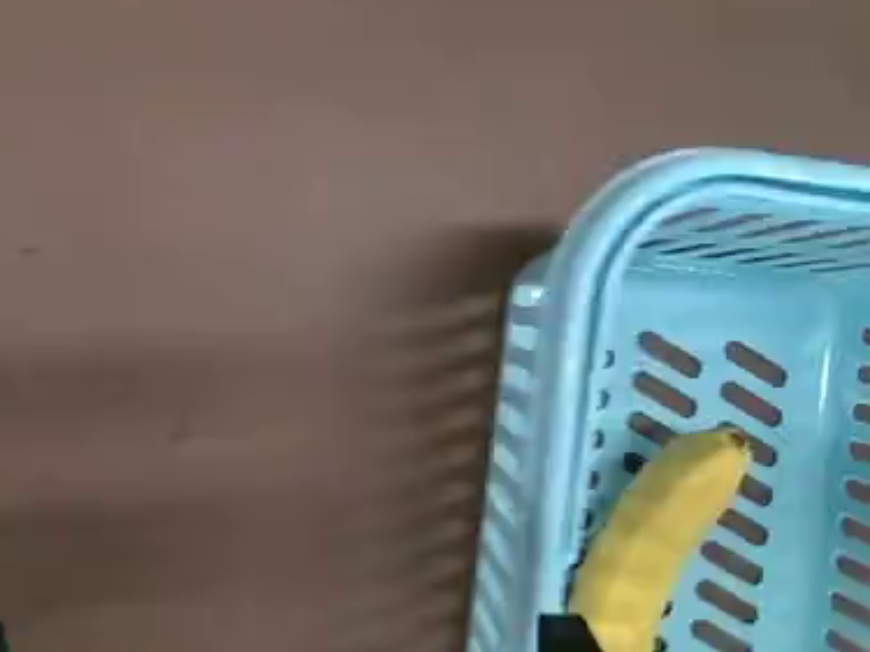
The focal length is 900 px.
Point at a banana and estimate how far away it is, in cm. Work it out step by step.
Position in the image: (660, 523)
Edges: (597, 529), (683, 568)
Size in the image = √((683 - 597)² + (568 - 529)²) = 94 px
Physical size ≈ 3.6 cm
Distance from the camera = focal length · physical size / size in the image = 900 · 3.6 / 94 = 34.5 cm
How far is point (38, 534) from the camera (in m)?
0.387
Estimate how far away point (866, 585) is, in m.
0.373
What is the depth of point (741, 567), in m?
0.408
